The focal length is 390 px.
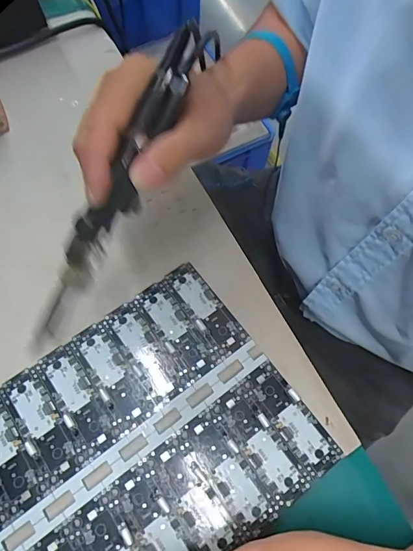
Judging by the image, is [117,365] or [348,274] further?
[348,274]

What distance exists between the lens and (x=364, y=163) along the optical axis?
0.987 feet

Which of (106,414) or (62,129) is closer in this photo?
(106,414)

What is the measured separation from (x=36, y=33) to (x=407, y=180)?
0.37m

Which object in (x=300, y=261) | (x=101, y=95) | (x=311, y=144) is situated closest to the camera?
(x=101, y=95)

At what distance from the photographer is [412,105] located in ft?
0.82

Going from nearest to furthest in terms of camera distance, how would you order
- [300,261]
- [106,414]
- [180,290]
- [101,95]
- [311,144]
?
[101,95] < [106,414] < [180,290] < [311,144] < [300,261]

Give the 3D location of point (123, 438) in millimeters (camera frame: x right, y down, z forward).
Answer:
(-56, 109, 263)

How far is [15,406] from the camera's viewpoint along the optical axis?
10.61 inches

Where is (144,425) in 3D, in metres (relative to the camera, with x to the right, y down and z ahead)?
(-0.042, 0.102, 0.267)

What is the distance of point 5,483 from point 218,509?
137 millimetres

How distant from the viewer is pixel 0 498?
0.25 meters

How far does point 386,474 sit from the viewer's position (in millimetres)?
998

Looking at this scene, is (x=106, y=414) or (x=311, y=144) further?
(x=311, y=144)

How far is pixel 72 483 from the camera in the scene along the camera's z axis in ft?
0.83

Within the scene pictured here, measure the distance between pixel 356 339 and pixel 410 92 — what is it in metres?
0.26

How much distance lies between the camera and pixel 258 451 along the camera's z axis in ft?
0.86

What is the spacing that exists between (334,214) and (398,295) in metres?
0.09

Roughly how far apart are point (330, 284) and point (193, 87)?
0.775 ft

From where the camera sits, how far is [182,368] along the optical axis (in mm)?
283

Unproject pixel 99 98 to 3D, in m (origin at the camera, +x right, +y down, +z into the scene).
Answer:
(-0.065, -0.108, 0.239)

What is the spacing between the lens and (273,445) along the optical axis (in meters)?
0.27

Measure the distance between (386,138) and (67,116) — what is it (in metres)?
0.27
